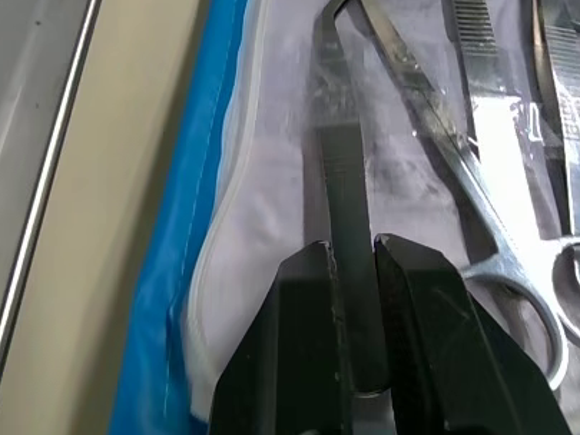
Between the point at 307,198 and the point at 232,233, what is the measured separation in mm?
18

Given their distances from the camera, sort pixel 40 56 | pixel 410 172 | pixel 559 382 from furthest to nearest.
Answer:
1. pixel 40 56
2. pixel 410 172
3. pixel 559 382

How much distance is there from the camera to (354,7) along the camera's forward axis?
0.513ft

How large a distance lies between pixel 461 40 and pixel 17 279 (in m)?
0.12

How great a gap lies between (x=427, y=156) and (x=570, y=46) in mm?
56

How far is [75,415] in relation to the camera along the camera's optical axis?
113 millimetres

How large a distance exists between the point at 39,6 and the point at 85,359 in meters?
0.12

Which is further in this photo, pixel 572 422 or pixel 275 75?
pixel 275 75

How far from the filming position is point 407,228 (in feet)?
0.40

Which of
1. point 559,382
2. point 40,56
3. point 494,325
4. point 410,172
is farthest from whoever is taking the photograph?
point 40,56

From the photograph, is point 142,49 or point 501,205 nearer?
point 501,205

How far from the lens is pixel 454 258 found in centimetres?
11.8

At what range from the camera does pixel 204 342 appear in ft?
0.34

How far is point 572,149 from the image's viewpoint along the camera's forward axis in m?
0.13

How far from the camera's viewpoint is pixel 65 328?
0.12 meters

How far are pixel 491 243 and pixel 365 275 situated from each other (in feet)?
0.12

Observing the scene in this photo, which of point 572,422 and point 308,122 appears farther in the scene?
point 308,122

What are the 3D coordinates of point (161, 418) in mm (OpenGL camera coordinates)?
(-24, -37, -105)

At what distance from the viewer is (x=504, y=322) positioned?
4.42 inches

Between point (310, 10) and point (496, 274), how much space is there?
0.09 meters

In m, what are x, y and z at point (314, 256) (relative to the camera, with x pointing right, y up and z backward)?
(0.004, -0.006, -0.088)

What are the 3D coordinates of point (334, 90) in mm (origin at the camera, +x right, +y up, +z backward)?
(11, 32, -143)

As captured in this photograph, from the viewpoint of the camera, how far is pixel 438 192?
12.7 cm
